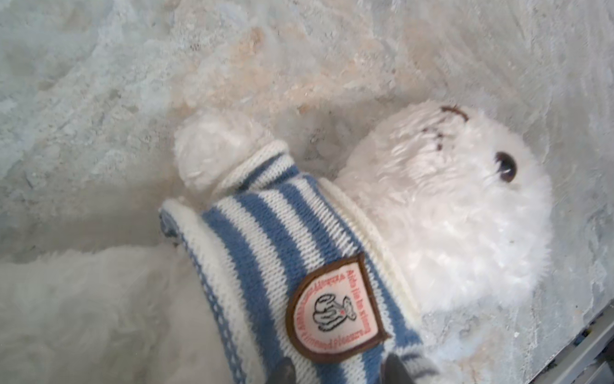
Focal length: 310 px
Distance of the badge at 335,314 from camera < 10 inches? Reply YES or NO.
YES
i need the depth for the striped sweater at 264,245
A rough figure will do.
5 inches
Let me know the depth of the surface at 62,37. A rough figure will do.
8 inches
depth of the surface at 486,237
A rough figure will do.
5 inches
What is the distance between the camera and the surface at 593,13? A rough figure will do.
14 inches
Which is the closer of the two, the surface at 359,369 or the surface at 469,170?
the surface at 359,369
